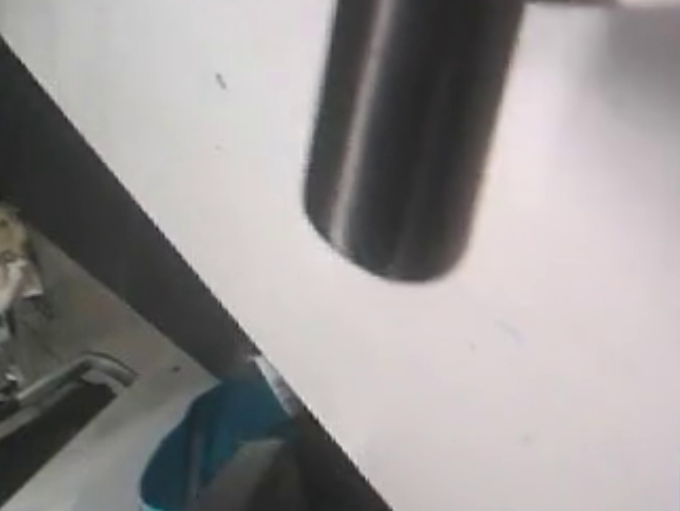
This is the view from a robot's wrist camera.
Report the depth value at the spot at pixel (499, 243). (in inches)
Depth: 5.9 inches.
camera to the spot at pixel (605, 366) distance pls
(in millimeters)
The spot at pixel (605, 366) sits about 138 millimeters away.
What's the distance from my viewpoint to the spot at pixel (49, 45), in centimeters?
Roughly 29.7 centimeters.
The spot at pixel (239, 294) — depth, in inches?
About 9.9 inches from the camera.
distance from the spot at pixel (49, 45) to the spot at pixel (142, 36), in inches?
Estimated: 2.5 inches.
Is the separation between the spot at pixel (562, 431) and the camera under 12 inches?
yes
